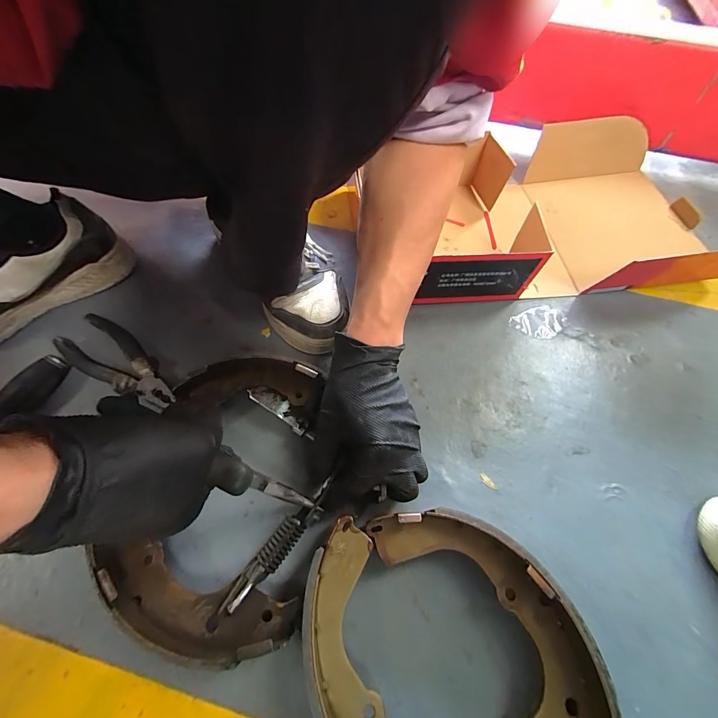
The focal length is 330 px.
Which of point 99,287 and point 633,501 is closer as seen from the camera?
point 633,501

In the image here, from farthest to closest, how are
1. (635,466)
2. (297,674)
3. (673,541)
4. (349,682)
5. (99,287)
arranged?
(99,287)
(635,466)
(673,541)
(297,674)
(349,682)

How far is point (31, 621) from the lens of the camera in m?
0.279

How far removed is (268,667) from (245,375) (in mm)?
263

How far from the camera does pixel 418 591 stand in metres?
0.306

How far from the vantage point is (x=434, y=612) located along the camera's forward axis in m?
0.298

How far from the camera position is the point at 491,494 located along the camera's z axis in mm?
345

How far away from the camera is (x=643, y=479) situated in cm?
35.9

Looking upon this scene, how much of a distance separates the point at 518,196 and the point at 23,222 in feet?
2.345

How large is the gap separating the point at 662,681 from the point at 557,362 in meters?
0.307

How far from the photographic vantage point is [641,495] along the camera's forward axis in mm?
349

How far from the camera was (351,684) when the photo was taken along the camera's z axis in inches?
9.68

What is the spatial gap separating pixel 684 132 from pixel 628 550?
27.79 inches

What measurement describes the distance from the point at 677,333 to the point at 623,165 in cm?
33.2

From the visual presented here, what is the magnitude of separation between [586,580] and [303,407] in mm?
319

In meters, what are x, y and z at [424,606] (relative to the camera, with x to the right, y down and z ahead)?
(0.060, 0.227, 0.300)

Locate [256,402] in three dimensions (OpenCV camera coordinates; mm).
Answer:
(-113, 48, 361)

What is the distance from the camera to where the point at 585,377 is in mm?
415

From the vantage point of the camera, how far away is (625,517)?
1.110 feet

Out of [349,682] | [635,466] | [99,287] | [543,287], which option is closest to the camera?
[349,682]

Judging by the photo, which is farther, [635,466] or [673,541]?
[635,466]

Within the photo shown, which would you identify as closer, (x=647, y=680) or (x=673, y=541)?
(x=647, y=680)

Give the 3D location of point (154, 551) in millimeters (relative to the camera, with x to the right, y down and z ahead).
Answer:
(-175, 166, 281)
